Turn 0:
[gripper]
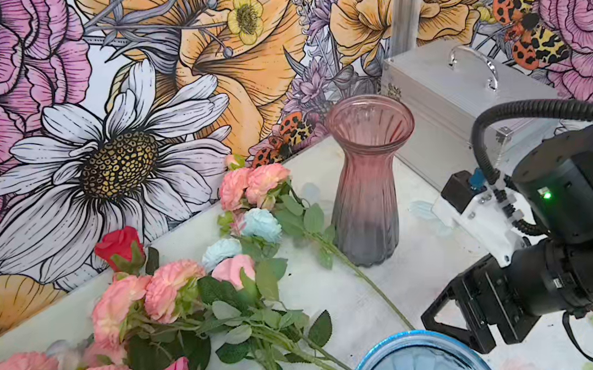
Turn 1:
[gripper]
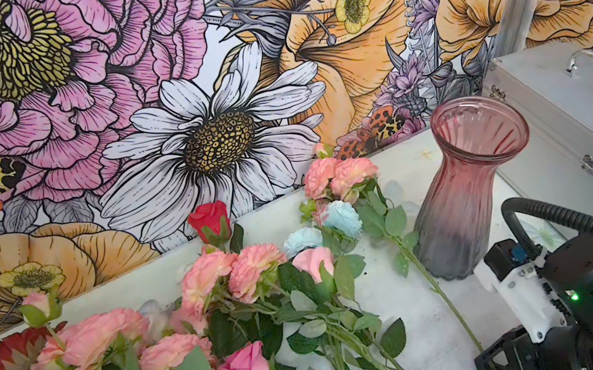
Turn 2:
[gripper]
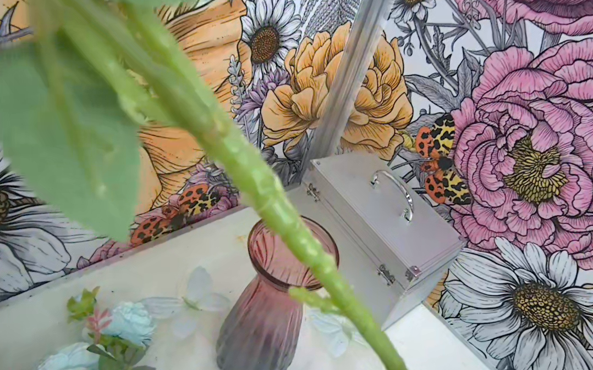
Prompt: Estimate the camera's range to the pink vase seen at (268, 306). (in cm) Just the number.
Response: 40.9

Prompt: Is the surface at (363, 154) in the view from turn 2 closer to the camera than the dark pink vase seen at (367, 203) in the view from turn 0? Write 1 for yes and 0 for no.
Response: 0

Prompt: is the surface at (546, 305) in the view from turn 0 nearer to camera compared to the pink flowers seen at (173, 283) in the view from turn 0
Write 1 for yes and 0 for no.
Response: 1

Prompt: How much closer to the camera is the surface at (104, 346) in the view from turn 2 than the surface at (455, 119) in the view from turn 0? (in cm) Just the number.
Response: 7.6

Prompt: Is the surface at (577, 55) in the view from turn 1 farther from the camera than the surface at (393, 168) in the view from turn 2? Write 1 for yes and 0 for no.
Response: 0

